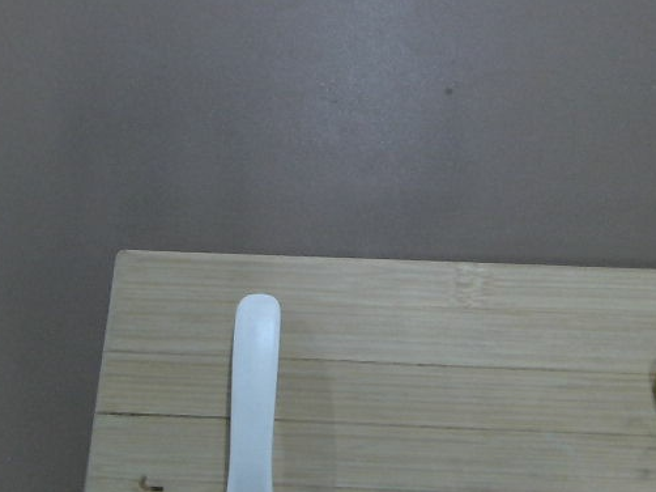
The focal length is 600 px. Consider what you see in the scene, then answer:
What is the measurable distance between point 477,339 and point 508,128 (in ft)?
0.343

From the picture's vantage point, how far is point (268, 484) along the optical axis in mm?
207

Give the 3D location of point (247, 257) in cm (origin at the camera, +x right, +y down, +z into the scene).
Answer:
(-3.3, 0.4, 24.4)

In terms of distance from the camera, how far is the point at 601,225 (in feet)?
0.899

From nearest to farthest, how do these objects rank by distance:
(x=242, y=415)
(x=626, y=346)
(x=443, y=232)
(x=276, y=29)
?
1. (x=242, y=415)
2. (x=626, y=346)
3. (x=443, y=232)
4. (x=276, y=29)

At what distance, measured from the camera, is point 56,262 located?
254mm

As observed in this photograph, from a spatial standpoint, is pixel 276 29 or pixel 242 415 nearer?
pixel 242 415

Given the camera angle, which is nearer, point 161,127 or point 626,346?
point 626,346

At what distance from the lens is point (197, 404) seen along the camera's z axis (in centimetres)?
22.7

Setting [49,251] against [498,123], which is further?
[498,123]

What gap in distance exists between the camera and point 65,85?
277 millimetres

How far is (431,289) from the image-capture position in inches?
9.62

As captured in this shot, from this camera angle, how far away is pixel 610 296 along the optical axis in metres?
0.248

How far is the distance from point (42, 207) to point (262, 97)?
11.1 centimetres

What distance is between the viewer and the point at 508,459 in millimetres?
228

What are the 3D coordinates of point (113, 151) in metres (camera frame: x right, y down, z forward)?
(-0.098, -0.043, 0.269)

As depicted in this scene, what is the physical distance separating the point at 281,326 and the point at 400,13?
16.8 centimetres

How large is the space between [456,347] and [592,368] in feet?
0.172

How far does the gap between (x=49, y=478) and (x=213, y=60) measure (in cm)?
19.4

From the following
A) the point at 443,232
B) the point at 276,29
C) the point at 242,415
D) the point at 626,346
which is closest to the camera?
the point at 242,415

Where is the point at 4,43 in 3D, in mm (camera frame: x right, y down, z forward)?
(-156, -97, 281)

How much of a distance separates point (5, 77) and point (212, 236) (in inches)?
5.01

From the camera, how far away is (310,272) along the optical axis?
244 mm
